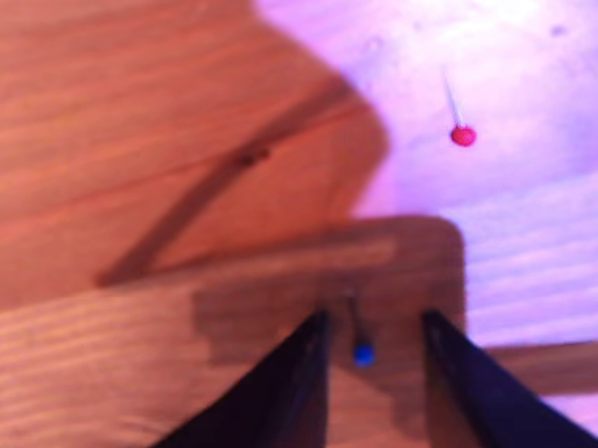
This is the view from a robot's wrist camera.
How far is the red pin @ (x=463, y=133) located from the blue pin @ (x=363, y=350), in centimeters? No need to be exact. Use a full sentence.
The actual distance between the red pin @ (x=463, y=133) and the blue pin @ (x=363, y=350) is close to 4 centimeters.

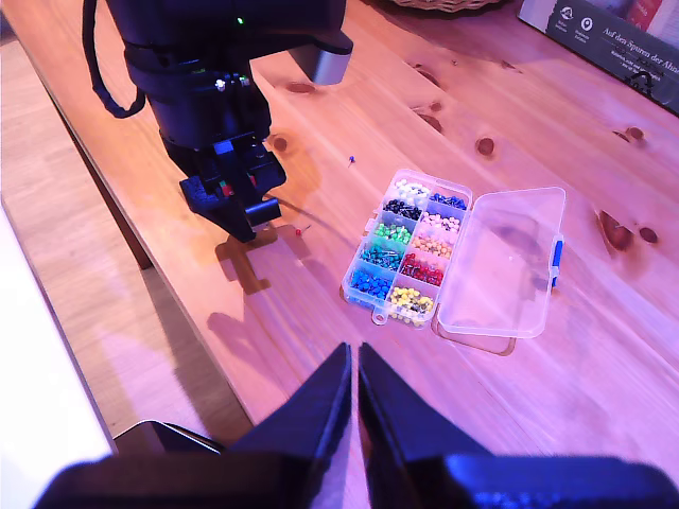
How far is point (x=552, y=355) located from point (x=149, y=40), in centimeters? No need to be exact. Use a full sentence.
The actual distance between point (x=552, y=355) and point (x=149, y=40) is close to 30 centimeters.

